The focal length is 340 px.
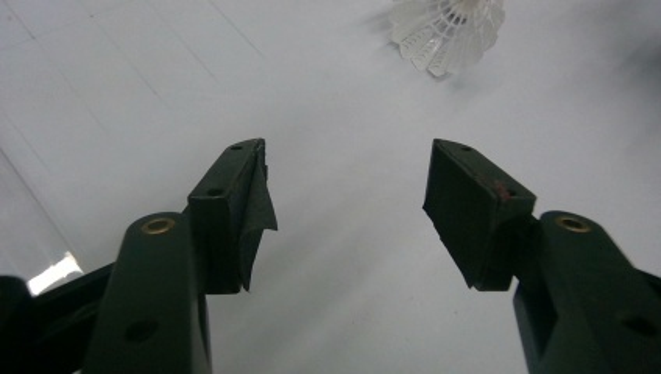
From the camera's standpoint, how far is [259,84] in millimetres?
189

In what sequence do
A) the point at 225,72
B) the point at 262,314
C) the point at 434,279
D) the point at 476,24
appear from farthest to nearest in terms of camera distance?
the point at 476,24 → the point at 225,72 → the point at 434,279 → the point at 262,314

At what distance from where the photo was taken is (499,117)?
0.213 meters

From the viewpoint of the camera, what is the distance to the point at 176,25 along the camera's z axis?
193 millimetres

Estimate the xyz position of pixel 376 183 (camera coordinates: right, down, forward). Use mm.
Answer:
(24, -2, 180)

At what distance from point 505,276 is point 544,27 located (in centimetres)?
24.9

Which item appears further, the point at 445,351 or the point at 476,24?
the point at 476,24

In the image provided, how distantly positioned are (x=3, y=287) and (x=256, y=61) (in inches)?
6.42

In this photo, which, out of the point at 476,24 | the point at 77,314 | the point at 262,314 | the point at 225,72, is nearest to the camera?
the point at 77,314

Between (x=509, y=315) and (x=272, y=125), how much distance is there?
0.155 m

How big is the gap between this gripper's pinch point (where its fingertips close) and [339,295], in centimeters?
7.3

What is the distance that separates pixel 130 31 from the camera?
0.610 ft

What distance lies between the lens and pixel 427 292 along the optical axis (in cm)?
16.5

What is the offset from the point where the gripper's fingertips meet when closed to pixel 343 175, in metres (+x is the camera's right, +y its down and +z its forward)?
(0.002, -0.002, 0.071)

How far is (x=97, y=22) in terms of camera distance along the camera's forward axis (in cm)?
18.4

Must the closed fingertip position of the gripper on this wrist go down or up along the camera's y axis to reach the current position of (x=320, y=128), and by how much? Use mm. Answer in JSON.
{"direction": "up", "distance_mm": 28}

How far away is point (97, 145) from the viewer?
16.0cm

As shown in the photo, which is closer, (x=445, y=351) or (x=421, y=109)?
(x=445, y=351)

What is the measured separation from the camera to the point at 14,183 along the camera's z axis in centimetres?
14.7

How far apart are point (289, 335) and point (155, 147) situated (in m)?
0.110

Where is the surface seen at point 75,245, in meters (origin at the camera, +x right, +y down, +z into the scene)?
(-0.109, 0.025, 0.143)

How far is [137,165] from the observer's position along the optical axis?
0.160 meters

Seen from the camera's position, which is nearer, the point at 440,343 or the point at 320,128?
the point at 440,343

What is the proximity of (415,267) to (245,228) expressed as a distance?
10.8 cm

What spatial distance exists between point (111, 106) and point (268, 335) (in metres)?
0.136

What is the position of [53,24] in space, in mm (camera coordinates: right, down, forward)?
(-148, -87, 179)

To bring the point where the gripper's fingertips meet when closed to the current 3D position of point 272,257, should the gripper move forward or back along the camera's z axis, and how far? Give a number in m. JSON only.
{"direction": "forward", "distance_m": 0.049}
